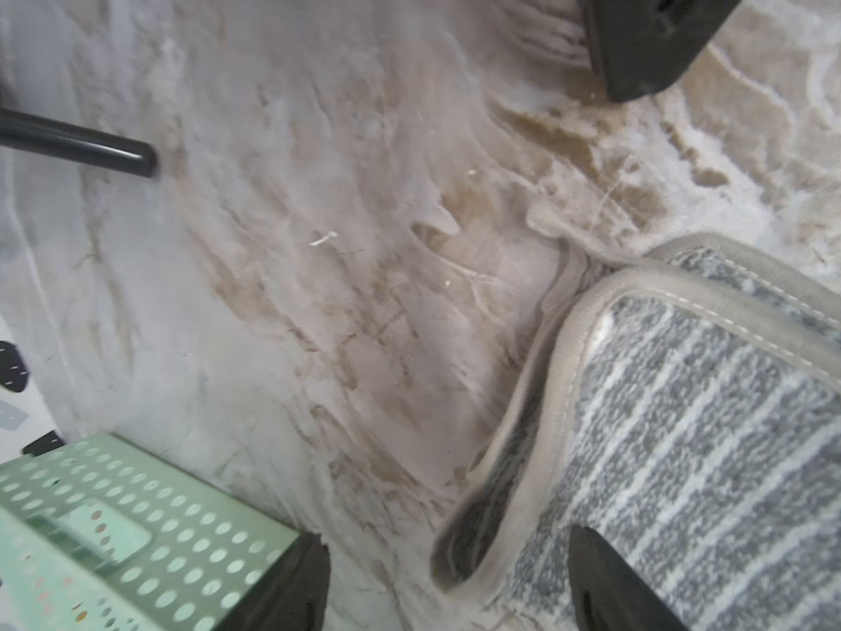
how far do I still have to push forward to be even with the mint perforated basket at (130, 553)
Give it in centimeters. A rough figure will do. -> 8 cm
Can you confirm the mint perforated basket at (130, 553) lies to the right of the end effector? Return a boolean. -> false
